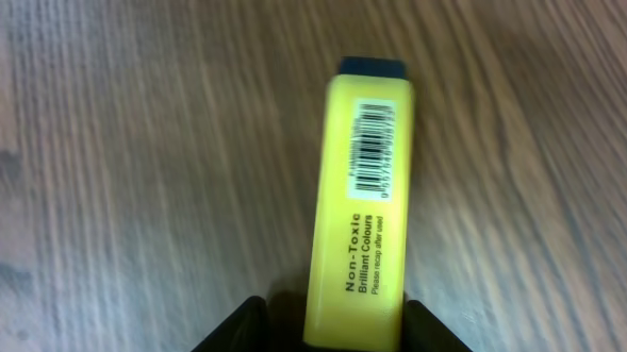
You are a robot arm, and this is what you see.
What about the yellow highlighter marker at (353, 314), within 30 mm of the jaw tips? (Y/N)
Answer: Y
